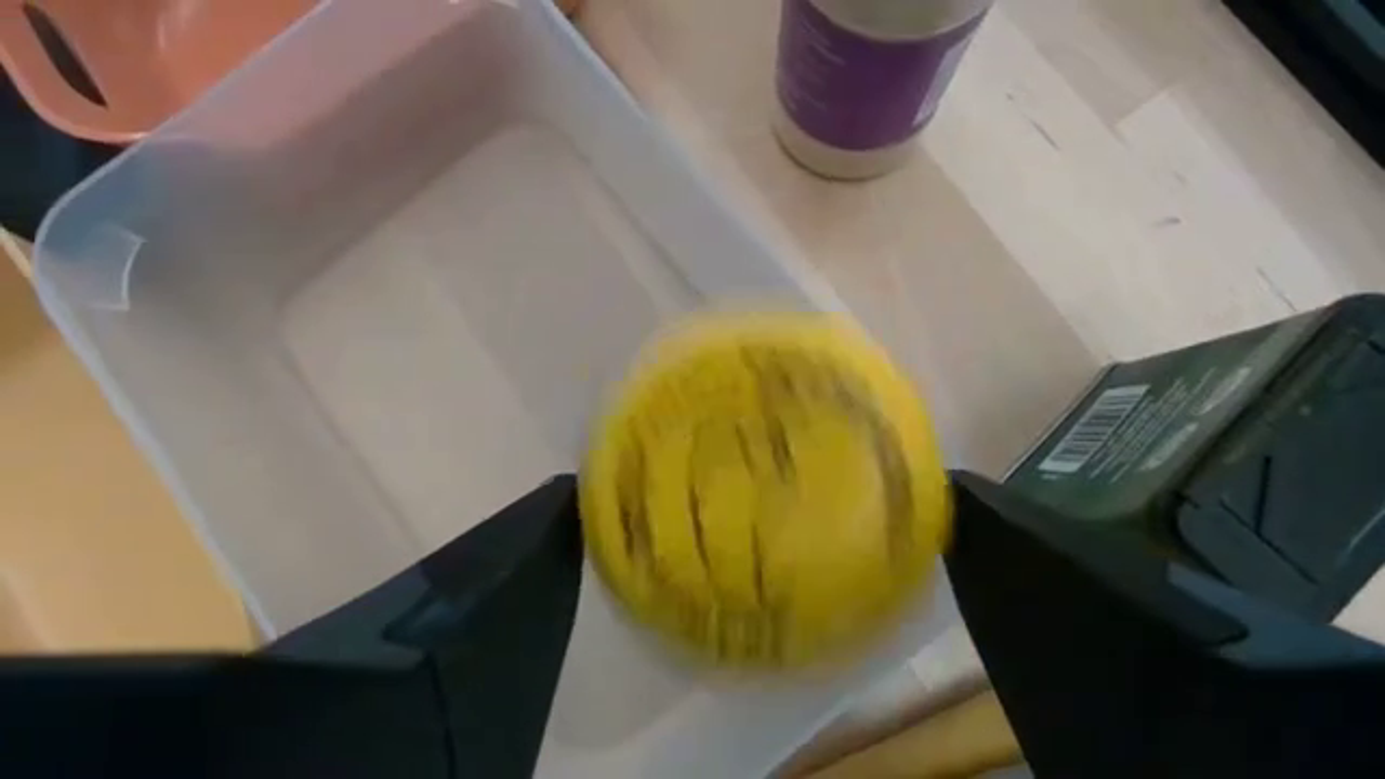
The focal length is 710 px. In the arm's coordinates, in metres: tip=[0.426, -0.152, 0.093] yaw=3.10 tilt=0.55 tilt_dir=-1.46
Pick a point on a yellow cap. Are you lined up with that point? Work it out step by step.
Yellow cap: at (767, 509)
Where the gripper would land: (758, 511)
Gap right in the picture ≈ 0.001 m
Gap up in the picture ≈ -0.001 m
Picture right, in the arm's axes = (cos(yaw), sin(yaw)) = (cos(3.10), sin(3.10)) = (-0.999, 0.042)
Picture up, in the arm's axes = (-sin(yaw), cos(yaw)) = (-0.042, -0.999)
Move = gap right × picture right + gap up × picture up = 0.001 × (-0.999, 0.042) + (-0.001) × (-0.042, -0.999) = (-0.001, 0.001) m
Goal = tip + move = (0.426, -0.152) + (-0.001, 0.001) = (0.425, -0.151) m
Distance to move = √((-0.001)² + 0.001²) = 0.001 m
Lined up (within 0.02 m)? 0.001 < 0.02, so yes
